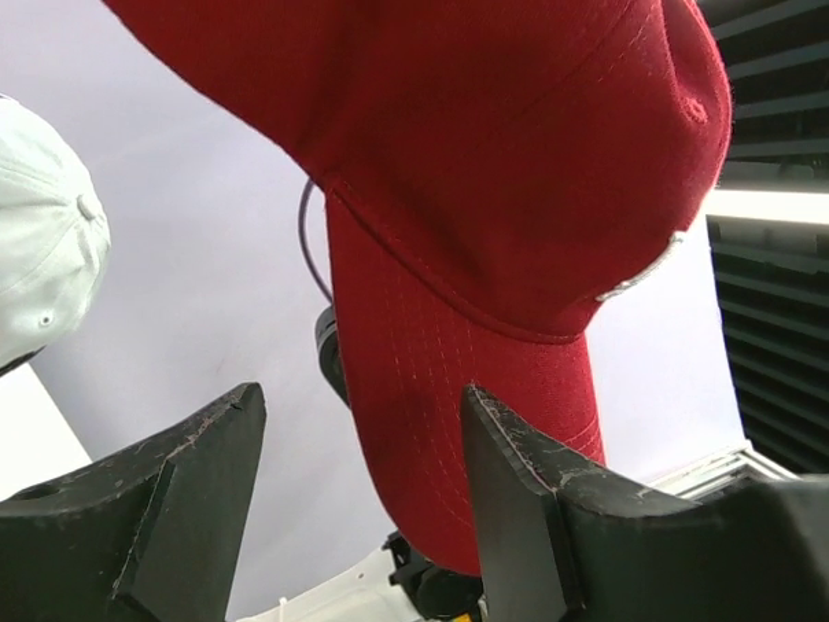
To stack the white cap at (28, 220) on top of the brim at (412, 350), which way across the picture must the white cap at (28, 220) be moved, right or left?
[A] right [B] left
=> A
Working leftmost-first in the camera view, which should be grasped before the other, the brim or the white cap at (28, 220)?
[A] the brim [B] the white cap
=> B
Turn the image a quarter turn anticlockwise: which of the white cap at (28, 220) or the brim is then nearer the right-hand edge?
[A] the brim [B] the white cap
=> A
For a time-of-flight sensor at the lens, would the brim or the white cap at (28, 220) return its echo later? Pick the white cap at (28, 220) or the brim.
[A] the brim [B] the white cap
=> B
